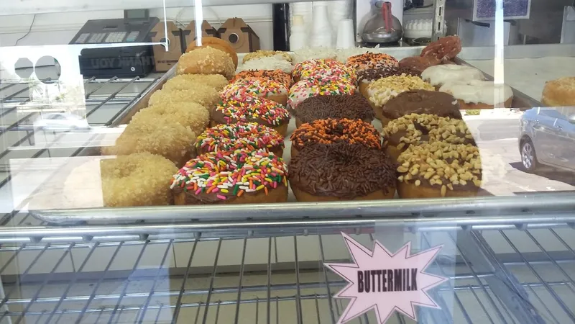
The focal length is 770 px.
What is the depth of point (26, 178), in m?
0.608
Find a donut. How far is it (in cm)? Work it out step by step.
Location: (231, 178)
Endpoints: (169, 186), (284, 176)
Apparent size = √((284 - 169)² + (186 - 176)²) = 115 px
Physical size ≈ 9.8 cm
Distance from the camera = focal length · physical size / apparent size = 770 · 9.8 / 115 = 65.6 cm
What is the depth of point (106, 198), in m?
0.601
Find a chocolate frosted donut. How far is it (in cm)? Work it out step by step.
Location: (341, 173)
Endpoints: (288, 173), (394, 175)
Apparent size = √((394 - 288)² + (175 - 173)²) = 106 px
Physical size ≈ 9.2 cm
Distance from the camera = focal length · physical size / apparent size = 770 · 9.2 / 106 = 66.8 cm
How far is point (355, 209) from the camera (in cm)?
56.3
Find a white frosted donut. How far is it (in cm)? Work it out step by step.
Location: (478, 91)
Endpoints: (439, 88), (512, 94)
Apparent size = √((512 - 439)² + (94 - 88)²) = 73 px
Physical size ≈ 7.5 cm
Distance from the camera = focal length · physical size / apparent size = 770 · 7.5 / 73 = 79.1 cm
